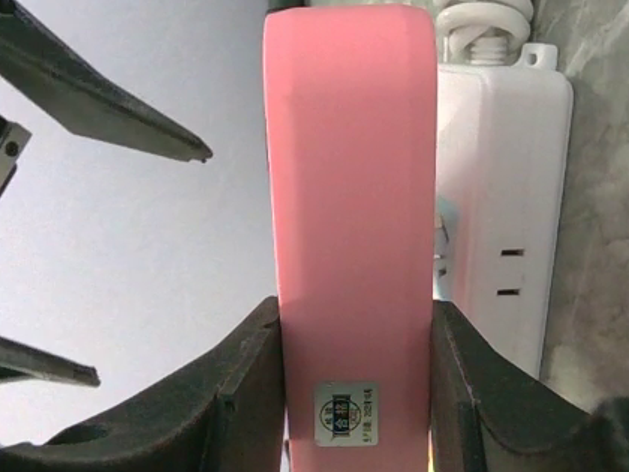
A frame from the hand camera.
farther from viewpoint pixel (468, 162) vs pixel (199, 448) = pixel (468, 162)
pixel (279, 444)/pixel (95, 207) farther from lens = pixel (95, 207)
estimated 3D distance, pixel (405, 72) to pixel (468, 162) = 8.1 centimetres
pixel (47, 432) camera distance = 82.7 centimetres
estimated depth of pixel (381, 252) = 12.3 centimetres
pixel (199, 448) → pixel (279, 444) length = 5.5 centimetres
